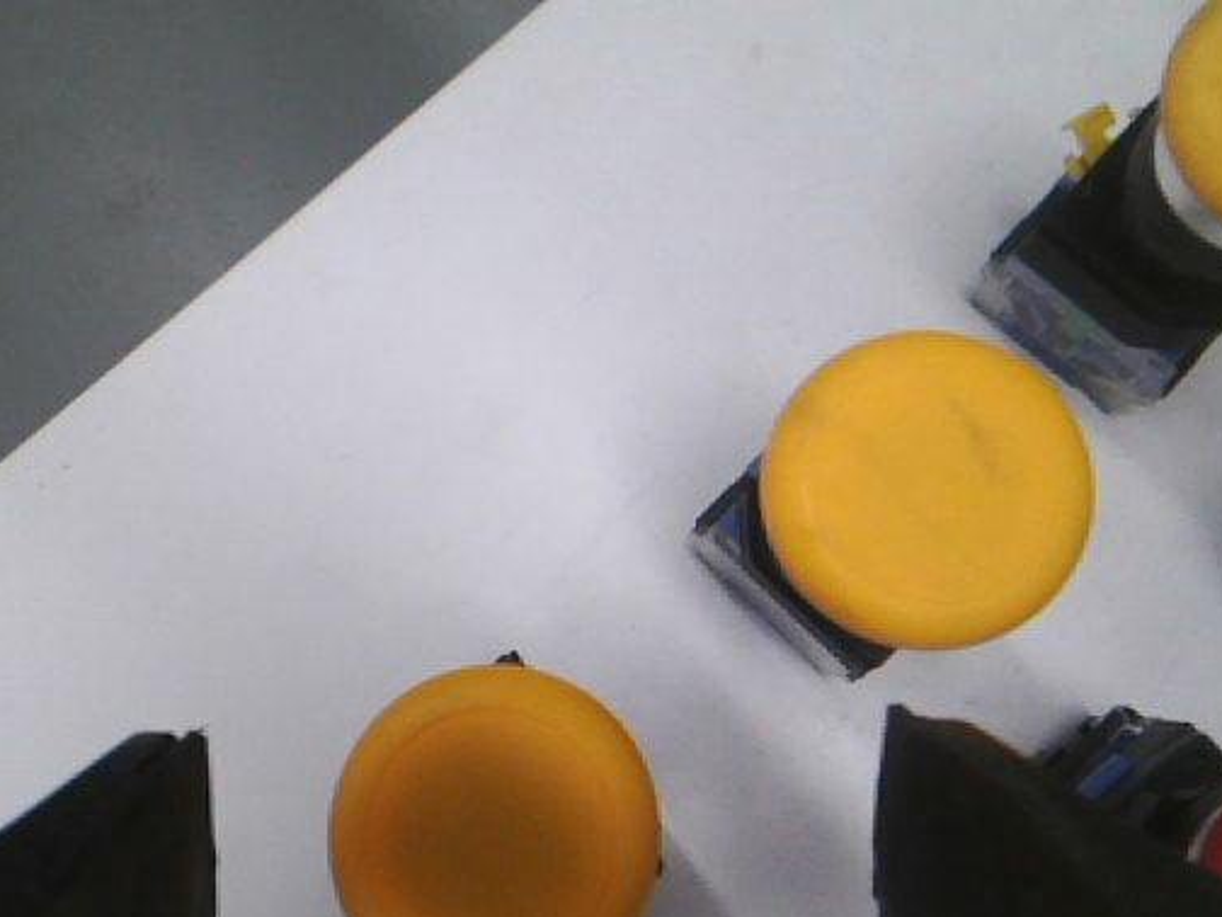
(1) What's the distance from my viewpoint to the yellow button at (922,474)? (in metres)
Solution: about 0.140 metres
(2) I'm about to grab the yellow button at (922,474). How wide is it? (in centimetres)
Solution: about 3.8 centimetres
